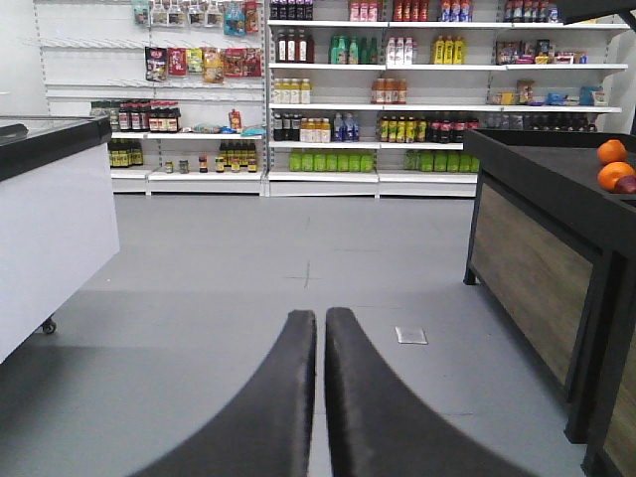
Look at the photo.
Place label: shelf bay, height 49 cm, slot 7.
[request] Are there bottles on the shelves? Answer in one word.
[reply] Yes
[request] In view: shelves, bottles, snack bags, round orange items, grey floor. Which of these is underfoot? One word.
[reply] Floor
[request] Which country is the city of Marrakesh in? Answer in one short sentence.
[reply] Marrakesh is in Morocco.
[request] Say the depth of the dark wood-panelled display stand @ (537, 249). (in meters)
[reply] 1.64 m.
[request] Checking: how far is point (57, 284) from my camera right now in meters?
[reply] 1.46 m.
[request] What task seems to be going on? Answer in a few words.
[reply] Unclear, perhaps moving through a shop
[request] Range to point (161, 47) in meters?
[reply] 3.96 m.
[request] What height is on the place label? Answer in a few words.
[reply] 49 cm
